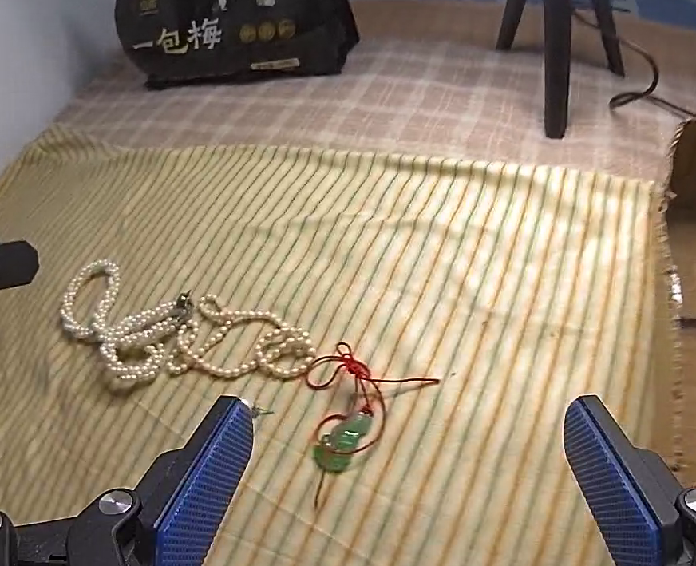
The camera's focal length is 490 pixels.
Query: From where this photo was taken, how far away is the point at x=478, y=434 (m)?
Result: 0.201
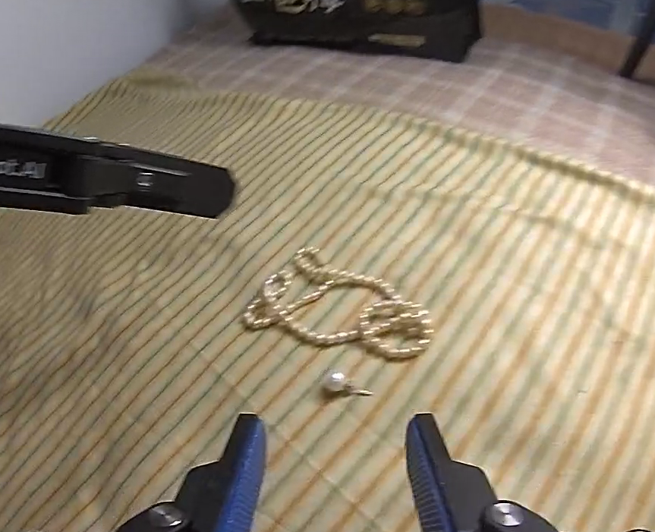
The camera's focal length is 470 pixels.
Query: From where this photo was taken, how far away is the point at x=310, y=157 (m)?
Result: 0.291
